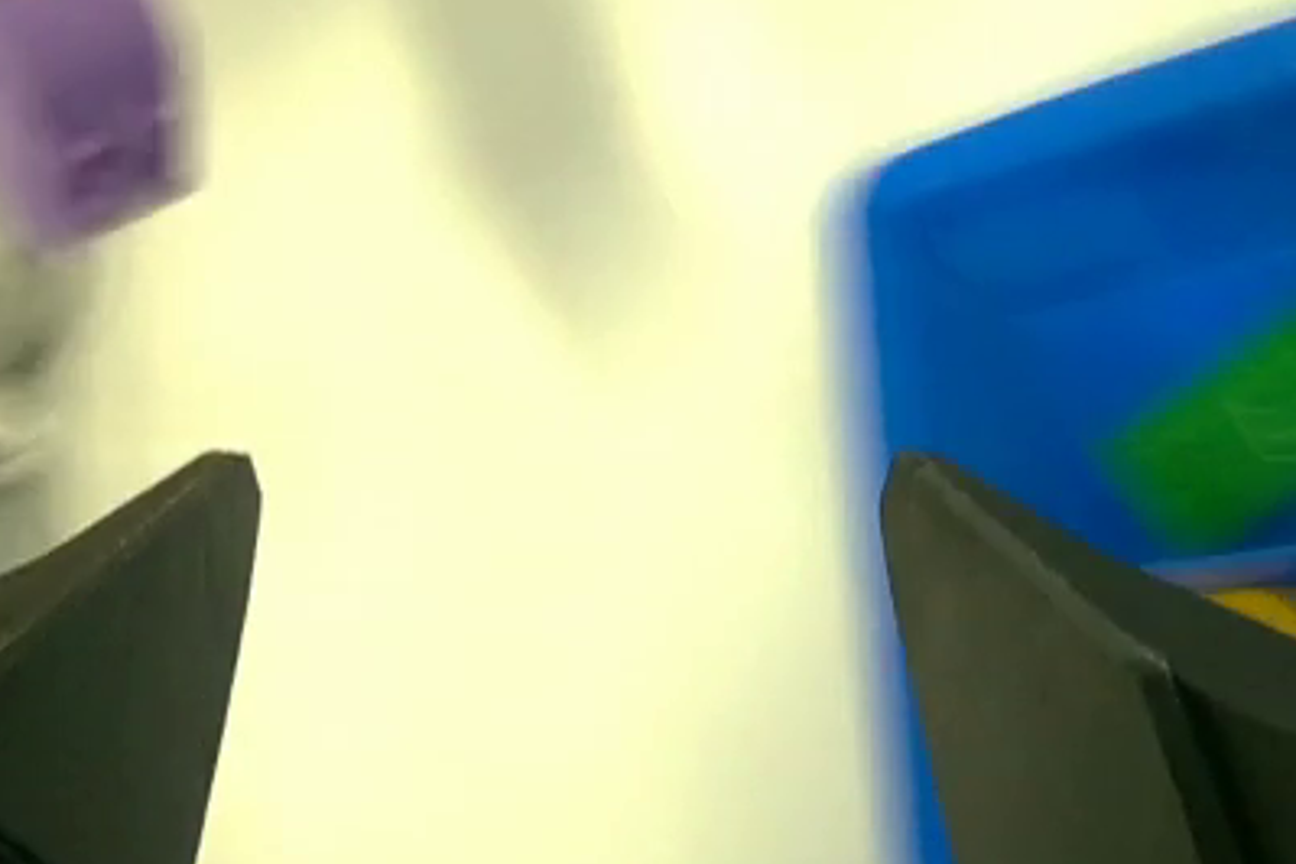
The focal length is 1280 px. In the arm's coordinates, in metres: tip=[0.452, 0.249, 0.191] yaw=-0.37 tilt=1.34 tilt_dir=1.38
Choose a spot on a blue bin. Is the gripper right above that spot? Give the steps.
Blue bin: at (1083, 248)
Going straight down, the gripper lands at: (1098, 670)
Offset right in the picture ≈ 0.020 m
Offset up in the picture ≈ 0.092 m
Picture right, in the arm's axes = (cos(yaw), sin(yaw)) = (cos(-0.37), sin(-0.37)) = (0.932, -0.362)
Picture up, in the arm's axes = (-sin(yaw), cos(yaw)) = (0.362, 0.932)
Move = offset right × picture right + offset up × picture up = 0.020 × (0.932, -0.362) + 0.092 × (0.362, 0.932) = (0.052, 0.079) m
Goal = tip + move = (0.452, 0.249) + (0.052, 0.079) = (0.504, 0.328) m
Length of the move = √(0.052² + 0.079²) = 0.095 m
Lined up (within 0.02 m)? 0.095 ≥ 0.02, so no
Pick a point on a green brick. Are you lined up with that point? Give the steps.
Green brick: at (1229, 453)
Going straight down, the gripper lands at: (1098, 670)
Offset right in the picture ≈ 0.040 m
Offset up in the picture ≈ 0.041 m
Picture right, in the arm's axes = (cos(yaw), sin(yaw)) = (cos(-0.37), sin(-0.37)) = (0.932, -0.362)
Picture up, in the arm's axes = (-sin(yaw), cos(yaw)) = (0.362, 0.932)
Move = offset right × picture right + offset up × picture up = 0.040 × (0.932, -0.362) + 0.041 × (0.362, 0.932) = (0.052, 0.024) m
Goal = tip + move = (0.452, 0.249) + (0.052, 0.024) = (0.504, 0.273) m
Length of the move = √(0.052² + 0.024²) = 0.057 m
Lined up (within 0.02 m)? 0.057 ≥ 0.02, so no
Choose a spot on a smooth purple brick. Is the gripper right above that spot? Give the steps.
Smooth purple brick: at (60, 63)
Going straight down, the gripper lands at: (1098, 670)
Offset right in the picture ≈ -0.101 m
Offset up in the picture ≈ 0.091 m
Picture right, in the arm's axes = (cos(yaw), sin(yaw)) = (cos(-0.37), sin(-0.37)) = (0.932, -0.362)
Picture up, in the arm's axes = (-sin(yaw), cos(yaw)) = (0.362, 0.932)
Move = offset right × picture right + offset up × picture up = -0.101 × (0.932, -0.362) + 0.091 × (0.362, 0.932) = (-0.061, 0.121) m
Goal = tip + move = (0.452, 0.249) + (-0.061, 0.121) = (0.391, 0.370) m
Length of the move = √((-0.061)² + 0.121²) = 0.136 m
Lined up (within 0.02 m)? 0.136 ≥ 0.02, so no
